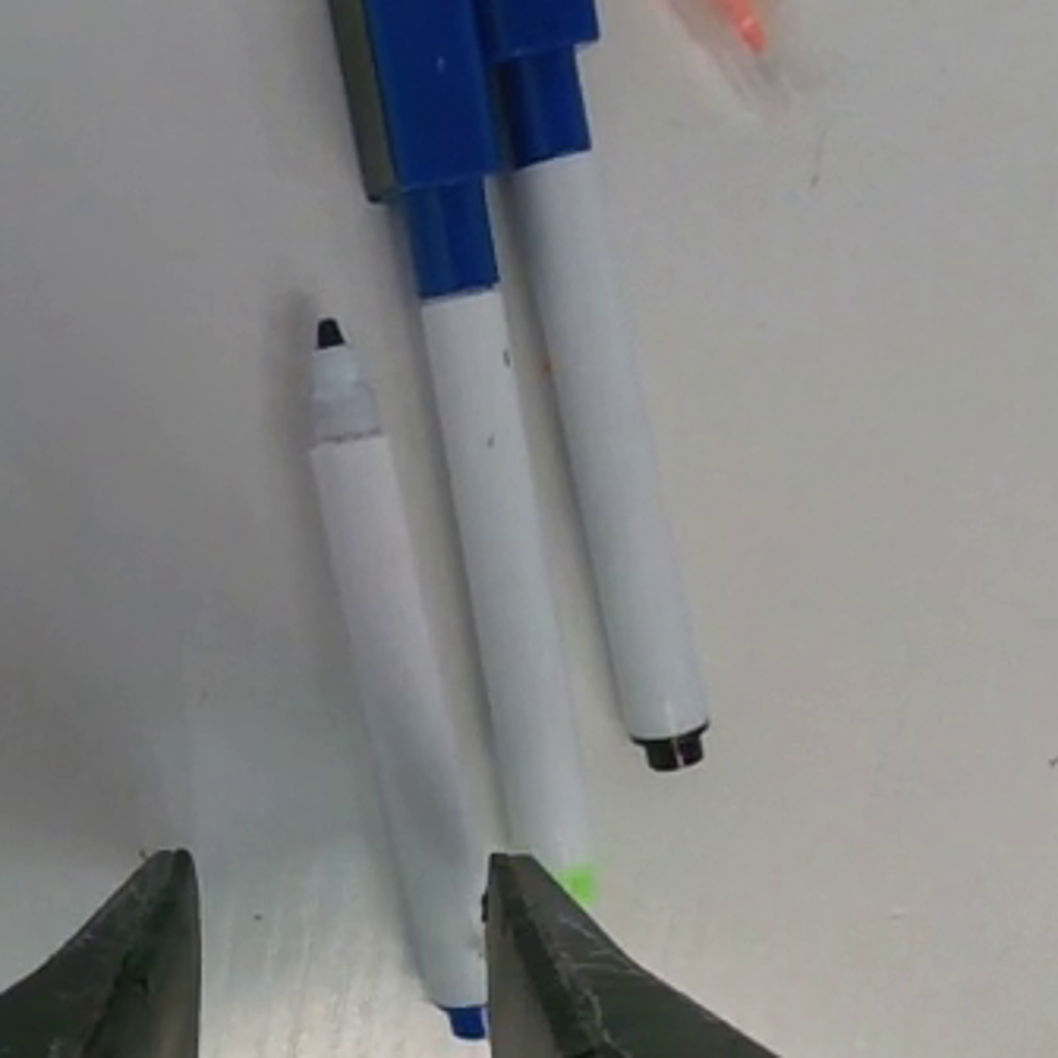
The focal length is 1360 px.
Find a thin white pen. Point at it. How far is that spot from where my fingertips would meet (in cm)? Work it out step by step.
Where the fingertips would meet: at (346, 887), depth: about 14.9 cm
Thin white pen: at (357, 473), depth: about 15.2 cm
Ahead = object depth - fingertip depth = 15.2 - 14.9 = 0.3 cm
Right of the fingertips: about 0.1 cm
Down from the fingertips: about -4.6 cm
Straight-line distance = sqrt(ahead^2 + right^2 + down^2) = sqrt(0.3^2 + 0.1^2 + (-4.6)^2) = 4.6 cm
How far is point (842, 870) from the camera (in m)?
0.183
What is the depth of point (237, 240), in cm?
14.5
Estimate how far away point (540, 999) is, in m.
0.103
